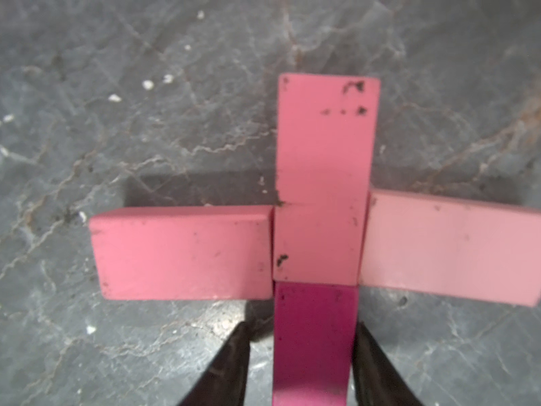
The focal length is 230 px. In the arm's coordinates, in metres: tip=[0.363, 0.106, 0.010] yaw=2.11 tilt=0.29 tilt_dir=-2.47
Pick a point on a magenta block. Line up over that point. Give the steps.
Magenta block: at (314, 344)
Spot straight below the gripper: (305, 333)
Error right in the picture ≈ 0.003 m
Error up in the picture ≈ 0.007 m (measured in the arm's xy plane; from this camera angle, the point appears below the landing spot)
Picture right, in the arm's axes = (cos(yaw), sin(yaw)) = (cos(2.11), sin(2.11)) = (-0.513, 0.858)
Picture up, in the arm's axes = (-sin(yaw), cos(yaw)) = (-0.858, -0.513)
Move = error right · picture right + error up · picture up = 0.003 · (-0.513, 0.858) + 0.007 · (-0.858, -0.513) = (-0.008, -0.001) m
New position = tip + move = (0.363, 0.106) + (-0.008, -0.001) = (0.355, 0.105) m
Length of the move = √((-0.008)² + (-0.001)²) = 0.008 m
Lined up before the move (within 0.02 m)? 0.008 < 0.02, so yes
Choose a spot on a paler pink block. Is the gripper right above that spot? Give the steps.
Paler pink block: at (459, 246)
Spot straight below the gripper: (305, 333)
Error right in the picture ≈ 0.049 m
Error up in the picture ≈ 0.042 m
Picture right, in the arm's axes = (cos(yaw), sin(yaw)) = (cos(2.11), sin(2.11)) = (-0.513, 0.858)
Picture up, in the arm's axes = (-sin(yaw), cos(yaw)) = (-0.858, -0.513)
Move = error right · picture right + error up · picture up = 0.049 · (-0.513, 0.858) + 0.042 · (-0.858, -0.513) = (-0.061, 0.020) m
New position = tip + move = (0.363, 0.106) + (-0.061, 0.020) = (0.302, 0.126) m
Length of the move = √((-0.061)² + 0.020²) = 0.064 m
Lined up (within 0.02 m)? 0.064 ≥ 0.02, so no
